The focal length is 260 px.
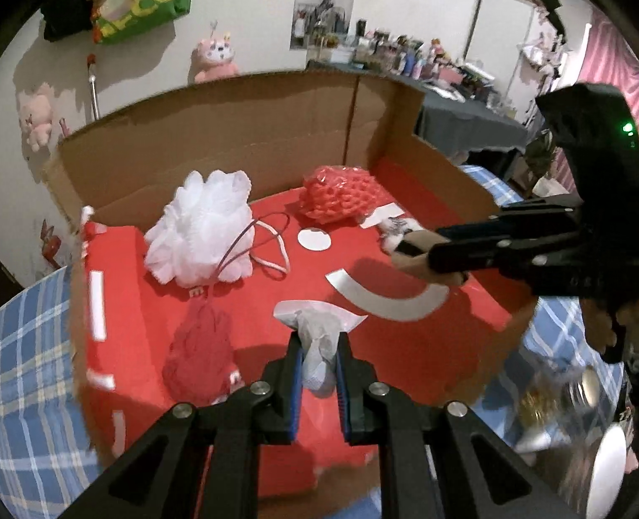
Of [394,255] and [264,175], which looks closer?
[394,255]

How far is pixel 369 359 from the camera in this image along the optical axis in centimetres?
17.6

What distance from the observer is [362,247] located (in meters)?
0.25

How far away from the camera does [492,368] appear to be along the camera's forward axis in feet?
0.47

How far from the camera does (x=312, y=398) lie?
0.505ft

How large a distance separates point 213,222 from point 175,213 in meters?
0.03

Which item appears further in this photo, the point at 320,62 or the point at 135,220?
the point at 320,62

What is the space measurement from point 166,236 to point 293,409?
0.15 metres

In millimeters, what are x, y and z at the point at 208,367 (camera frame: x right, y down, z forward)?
(-67, 64, 133)

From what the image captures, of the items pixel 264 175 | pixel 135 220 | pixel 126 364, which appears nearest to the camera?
pixel 126 364

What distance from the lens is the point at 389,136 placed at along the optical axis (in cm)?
29.8

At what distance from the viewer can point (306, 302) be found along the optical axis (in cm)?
12.7

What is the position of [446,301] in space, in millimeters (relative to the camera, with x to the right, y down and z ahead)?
(119, 38, 217)

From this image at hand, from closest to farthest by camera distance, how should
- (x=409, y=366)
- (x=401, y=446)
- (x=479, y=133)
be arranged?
(x=401, y=446) → (x=409, y=366) → (x=479, y=133)

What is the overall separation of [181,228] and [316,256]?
119 millimetres

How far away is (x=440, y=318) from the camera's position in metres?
0.20

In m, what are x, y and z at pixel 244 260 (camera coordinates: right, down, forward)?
(-0.056, 0.001, 0.188)

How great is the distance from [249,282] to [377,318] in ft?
0.35

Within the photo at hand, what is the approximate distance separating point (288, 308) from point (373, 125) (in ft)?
0.82

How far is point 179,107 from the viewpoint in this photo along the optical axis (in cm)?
15.3

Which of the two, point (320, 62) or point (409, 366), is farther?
point (320, 62)

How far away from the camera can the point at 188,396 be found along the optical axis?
0.12 metres

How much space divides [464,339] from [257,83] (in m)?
0.28
